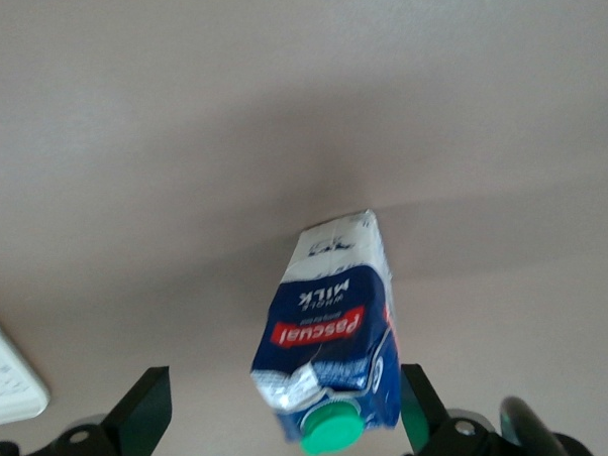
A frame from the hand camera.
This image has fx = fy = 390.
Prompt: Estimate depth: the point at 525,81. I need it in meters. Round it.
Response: 0.31 m

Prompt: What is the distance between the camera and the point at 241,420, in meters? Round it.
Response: 0.51 m

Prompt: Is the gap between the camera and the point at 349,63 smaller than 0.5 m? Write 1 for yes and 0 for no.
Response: 1

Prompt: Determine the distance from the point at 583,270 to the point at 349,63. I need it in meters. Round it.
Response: 0.30 m

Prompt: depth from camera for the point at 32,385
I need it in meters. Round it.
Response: 0.52 m

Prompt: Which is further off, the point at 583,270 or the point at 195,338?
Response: the point at 195,338

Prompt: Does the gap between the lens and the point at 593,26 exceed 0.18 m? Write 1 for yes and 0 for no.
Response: 1

